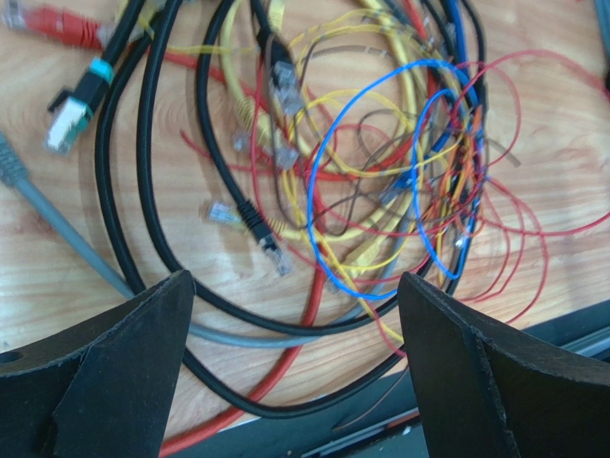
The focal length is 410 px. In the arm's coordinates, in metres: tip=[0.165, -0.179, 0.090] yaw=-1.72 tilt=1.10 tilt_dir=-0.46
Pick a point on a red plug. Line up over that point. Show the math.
Red plug: at (41, 20)
Spot straight below the gripper: (214, 286)
Error right in the image ≈ -0.089 m
Error up in the image ≈ 0.116 m
Image right, in the arm's axes = (cos(yaw), sin(yaw)) = (cos(-1.72), sin(-1.72)) = (-0.149, -0.989)
Image up, in the arm's axes = (-sin(yaw), cos(yaw)) = (0.989, -0.149)
Move = error right × image right + error up × image up = -0.089 × (-0.149, -0.989) + 0.116 × (0.989, -0.149) = (0.128, 0.071) m
Goal = tip + move = (0.165, -0.179) + (0.128, 0.071) = (0.293, -0.108) m
Length of the move = √(0.128² + 0.071²) = 0.146 m
Lined up already (within 0.02 m)? 0.146 ≥ 0.02, so no
